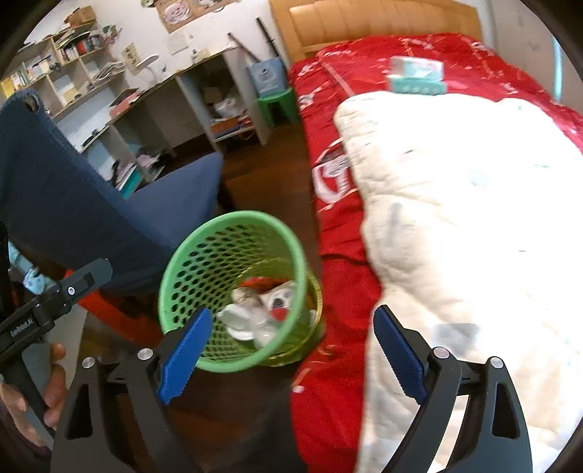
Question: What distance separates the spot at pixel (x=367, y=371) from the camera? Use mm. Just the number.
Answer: 167

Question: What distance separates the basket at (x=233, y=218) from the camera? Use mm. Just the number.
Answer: 391

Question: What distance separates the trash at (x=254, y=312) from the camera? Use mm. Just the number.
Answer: 479

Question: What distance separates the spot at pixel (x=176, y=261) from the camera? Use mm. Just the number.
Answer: 386

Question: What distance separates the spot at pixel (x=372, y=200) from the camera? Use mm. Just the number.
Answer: 257

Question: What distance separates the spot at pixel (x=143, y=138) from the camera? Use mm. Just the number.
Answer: 1698

